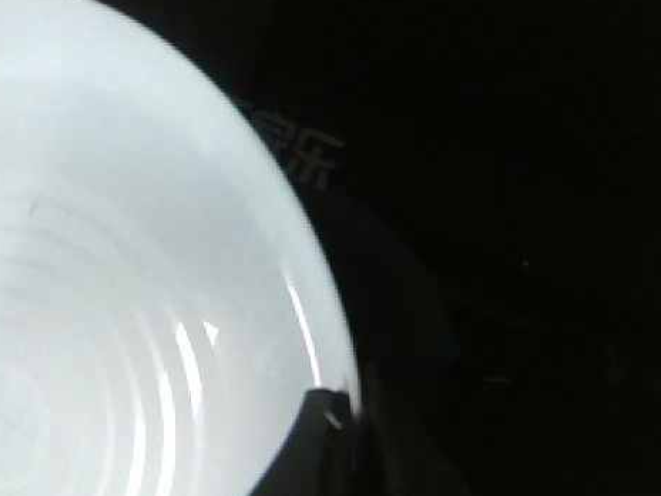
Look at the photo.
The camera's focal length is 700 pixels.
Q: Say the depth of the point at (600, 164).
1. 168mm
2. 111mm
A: 1
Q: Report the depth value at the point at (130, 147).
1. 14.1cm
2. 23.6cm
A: 1
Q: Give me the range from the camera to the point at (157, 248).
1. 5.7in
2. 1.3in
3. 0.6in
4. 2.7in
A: 1
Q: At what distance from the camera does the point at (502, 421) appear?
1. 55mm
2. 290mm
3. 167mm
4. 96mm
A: 3
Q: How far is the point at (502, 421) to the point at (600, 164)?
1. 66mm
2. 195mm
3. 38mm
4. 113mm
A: 1
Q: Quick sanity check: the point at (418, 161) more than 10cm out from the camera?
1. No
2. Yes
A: 2
